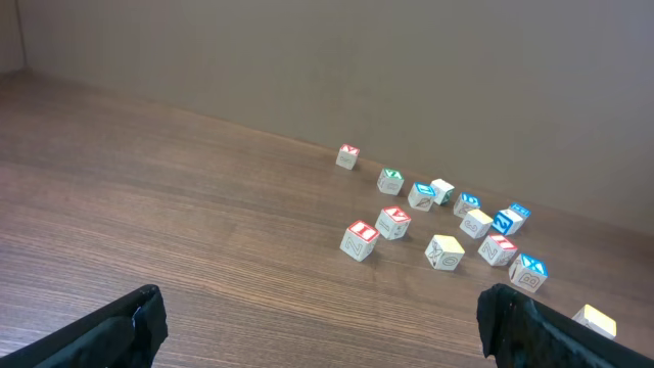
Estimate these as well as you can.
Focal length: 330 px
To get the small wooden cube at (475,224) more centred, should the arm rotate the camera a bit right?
yes
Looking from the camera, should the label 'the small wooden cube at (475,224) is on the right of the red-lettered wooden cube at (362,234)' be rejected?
no
